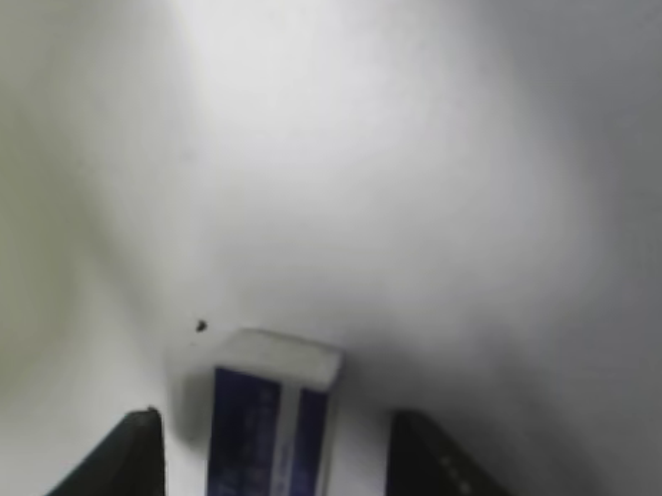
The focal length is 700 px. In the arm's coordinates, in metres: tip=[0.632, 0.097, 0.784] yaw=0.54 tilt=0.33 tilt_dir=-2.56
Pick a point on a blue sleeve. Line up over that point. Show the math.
Blue sleeve: pixel (270, 486)
Going straight down, the gripper lands at: (275, 452)
Offset right in the image ≈ -0.001 m
Offset up in the image ≈ -0.008 m
Image right, in the arm's axes = (cos(yaw), sin(yaw)) = (cos(0.54), sin(0.54)) = (0.858, 0.514)
Image up, in the arm's axes = (-sin(yaw), cos(yaw)) = (-0.514, 0.858)
Move = offset right × image right + offset up × image up = -0.001 × (0.858, 0.514) + (-0.008) × (-0.514, 0.858) = (0.003, -0.007) m
New position = tip + move = (0.632, 0.097) + (0.003, -0.007) = (0.635, 0.090) m
Length of the move = √(0.003² + (-0.007)²) = 0.008 m
Lined up to begin with (within 0.02 m)? 0.008 < 0.02, so yes
